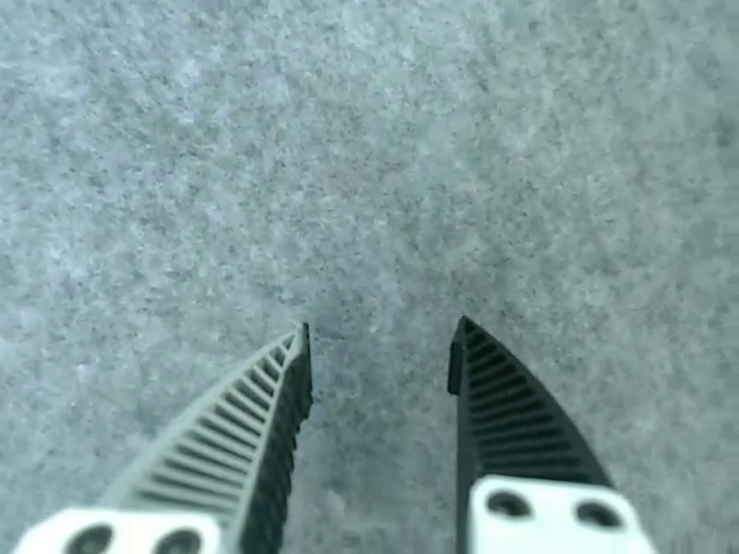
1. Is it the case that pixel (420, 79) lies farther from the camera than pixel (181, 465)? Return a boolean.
True
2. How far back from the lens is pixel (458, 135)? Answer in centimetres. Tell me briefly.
Close to 14.1 centimetres.
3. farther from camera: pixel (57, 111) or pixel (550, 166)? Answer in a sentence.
Pixel (550, 166) is the farther one.
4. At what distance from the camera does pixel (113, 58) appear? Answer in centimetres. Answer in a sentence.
Pixel (113, 58) sits about 12.4 centimetres away.
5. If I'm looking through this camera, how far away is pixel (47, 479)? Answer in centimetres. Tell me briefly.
Close to 13.2 centimetres.
